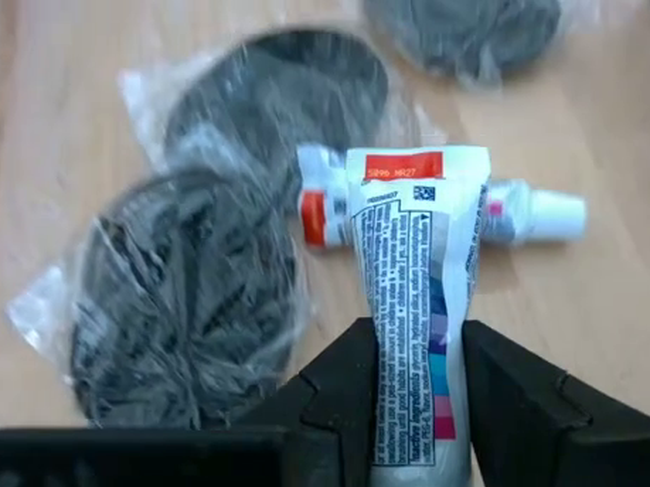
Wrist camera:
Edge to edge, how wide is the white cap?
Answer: 0.020 meters
